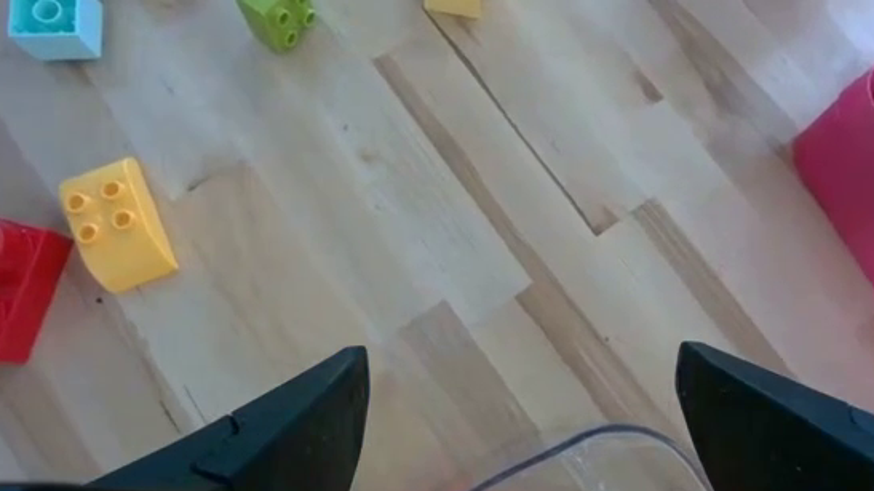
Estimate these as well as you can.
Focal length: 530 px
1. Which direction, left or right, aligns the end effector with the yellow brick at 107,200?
It's left for the yellow brick at 107,200.
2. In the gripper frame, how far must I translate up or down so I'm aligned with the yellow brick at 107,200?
That's 0.3 inches up, gripper frame.
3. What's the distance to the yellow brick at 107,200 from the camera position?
Its depth is about 9.6 inches.
